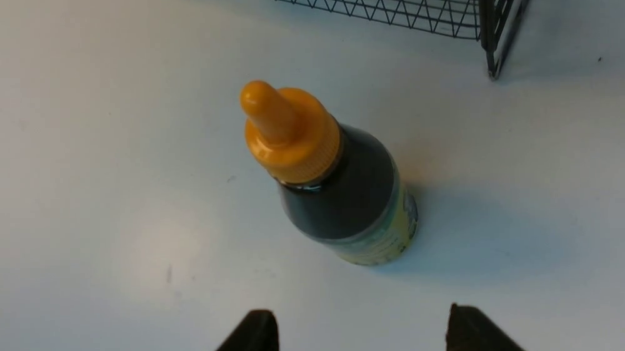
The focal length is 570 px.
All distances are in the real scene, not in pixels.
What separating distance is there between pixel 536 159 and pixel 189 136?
25.1 centimetres

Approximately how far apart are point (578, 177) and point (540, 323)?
0.090m

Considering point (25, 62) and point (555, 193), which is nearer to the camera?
point (555, 193)

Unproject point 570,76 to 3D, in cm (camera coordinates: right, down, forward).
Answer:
(16.2, -6.2, 35.4)

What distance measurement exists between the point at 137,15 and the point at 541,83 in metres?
0.338

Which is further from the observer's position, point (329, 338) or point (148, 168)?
point (148, 168)

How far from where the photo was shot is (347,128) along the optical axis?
25.8 centimetres

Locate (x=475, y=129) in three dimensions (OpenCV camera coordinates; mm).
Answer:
(105, -30, 362)

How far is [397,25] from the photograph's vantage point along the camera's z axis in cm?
40.8

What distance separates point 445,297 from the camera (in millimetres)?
333

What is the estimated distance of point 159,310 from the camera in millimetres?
398

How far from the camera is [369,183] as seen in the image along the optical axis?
253 mm

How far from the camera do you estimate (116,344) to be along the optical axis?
0.401m

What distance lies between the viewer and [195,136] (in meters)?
0.437

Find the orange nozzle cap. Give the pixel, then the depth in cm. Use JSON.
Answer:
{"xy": [302, 144], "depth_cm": 20.6}

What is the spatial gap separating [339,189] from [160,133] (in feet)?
0.811

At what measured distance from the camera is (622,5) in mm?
358

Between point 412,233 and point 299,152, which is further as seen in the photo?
point 412,233
